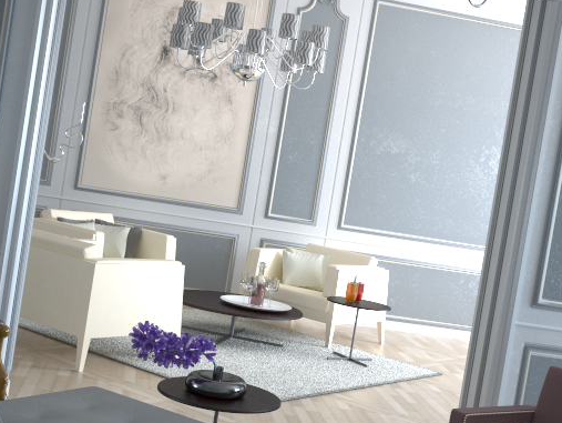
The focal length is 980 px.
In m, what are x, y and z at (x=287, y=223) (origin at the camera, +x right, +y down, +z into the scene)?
(0.05, 0.10, 7.71)

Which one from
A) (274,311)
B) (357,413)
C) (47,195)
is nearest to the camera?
(357,413)

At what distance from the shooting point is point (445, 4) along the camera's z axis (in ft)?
25.5

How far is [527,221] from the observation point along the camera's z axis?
13.7ft

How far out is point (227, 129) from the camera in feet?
24.9

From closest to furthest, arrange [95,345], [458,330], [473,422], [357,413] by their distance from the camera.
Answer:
[473,422] < [357,413] < [95,345] < [458,330]

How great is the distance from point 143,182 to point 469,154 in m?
2.60

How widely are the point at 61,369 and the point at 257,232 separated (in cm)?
299

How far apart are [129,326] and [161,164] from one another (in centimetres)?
259

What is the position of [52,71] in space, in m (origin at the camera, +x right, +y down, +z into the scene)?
(-0.94, -0.58, 4.08)

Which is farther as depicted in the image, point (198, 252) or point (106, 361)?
point (198, 252)

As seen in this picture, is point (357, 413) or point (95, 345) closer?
point (357, 413)

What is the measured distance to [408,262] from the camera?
785 cm

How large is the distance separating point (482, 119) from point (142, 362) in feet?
12.6

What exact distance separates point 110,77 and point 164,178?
2.83 feet

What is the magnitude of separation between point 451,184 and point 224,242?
188 cm

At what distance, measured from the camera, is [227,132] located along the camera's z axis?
25.0ft

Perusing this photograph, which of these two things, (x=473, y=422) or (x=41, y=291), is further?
(x=41, y=291)

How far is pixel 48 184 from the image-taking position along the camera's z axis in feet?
24.4

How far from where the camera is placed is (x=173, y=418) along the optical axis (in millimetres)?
2970

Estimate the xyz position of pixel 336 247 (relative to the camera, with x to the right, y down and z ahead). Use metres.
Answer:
(0.44, 0.28, 7.78)

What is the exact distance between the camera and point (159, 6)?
7.47 meters

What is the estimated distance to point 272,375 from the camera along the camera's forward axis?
5452 mm
